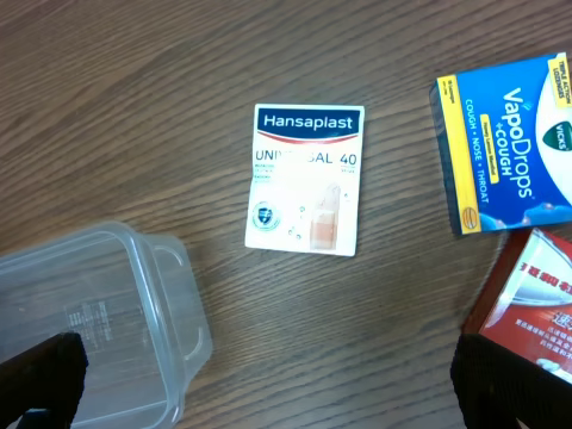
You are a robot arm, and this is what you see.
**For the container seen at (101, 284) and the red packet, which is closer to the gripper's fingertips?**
red packet

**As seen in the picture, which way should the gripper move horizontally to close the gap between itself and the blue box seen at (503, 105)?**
right

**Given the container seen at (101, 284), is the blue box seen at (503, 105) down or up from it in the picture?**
up

